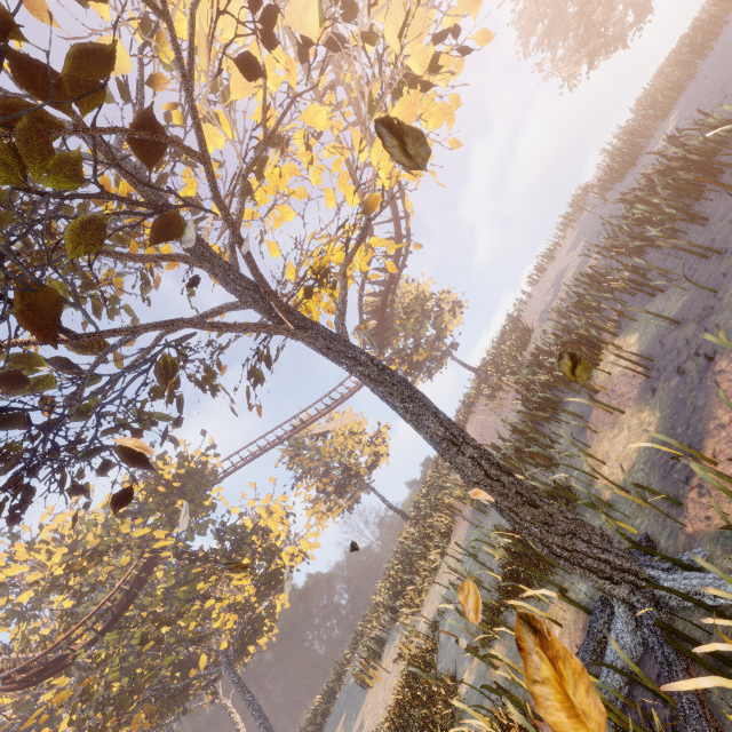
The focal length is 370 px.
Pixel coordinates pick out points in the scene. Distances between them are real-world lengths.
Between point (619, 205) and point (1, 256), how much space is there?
24.4 m

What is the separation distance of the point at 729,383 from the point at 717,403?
31cm

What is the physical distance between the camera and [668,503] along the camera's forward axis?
5066 millimetres

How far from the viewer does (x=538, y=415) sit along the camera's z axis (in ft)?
40.8

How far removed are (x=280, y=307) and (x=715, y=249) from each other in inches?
326

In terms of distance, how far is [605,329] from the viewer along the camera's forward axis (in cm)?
1041

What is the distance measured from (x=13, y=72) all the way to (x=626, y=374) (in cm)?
1041

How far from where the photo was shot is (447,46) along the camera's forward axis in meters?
6.21

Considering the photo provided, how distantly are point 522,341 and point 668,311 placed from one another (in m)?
15.6

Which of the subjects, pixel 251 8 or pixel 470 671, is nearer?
pixel 251 8

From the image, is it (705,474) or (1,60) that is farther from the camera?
(705,474)

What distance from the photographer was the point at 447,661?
1016 cm

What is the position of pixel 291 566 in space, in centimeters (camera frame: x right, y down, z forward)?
(-506, 1357, 2473)

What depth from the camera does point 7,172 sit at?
7.63 feet

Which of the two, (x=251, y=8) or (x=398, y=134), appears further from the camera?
(x=251, y=8)

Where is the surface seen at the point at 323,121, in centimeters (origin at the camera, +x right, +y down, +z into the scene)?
(-70, -401, 602)

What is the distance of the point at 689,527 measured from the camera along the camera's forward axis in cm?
452

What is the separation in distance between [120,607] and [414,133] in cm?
2737

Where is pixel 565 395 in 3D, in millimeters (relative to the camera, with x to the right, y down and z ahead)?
(6488, 948, 11898)

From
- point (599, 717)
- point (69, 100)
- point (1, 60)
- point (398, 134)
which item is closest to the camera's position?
point (599, 717)

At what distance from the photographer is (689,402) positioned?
577cm

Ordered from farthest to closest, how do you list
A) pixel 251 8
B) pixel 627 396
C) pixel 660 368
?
pixel 627 396 > pixel 660 368 > pixel 251 8

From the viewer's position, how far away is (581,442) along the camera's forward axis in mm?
8305
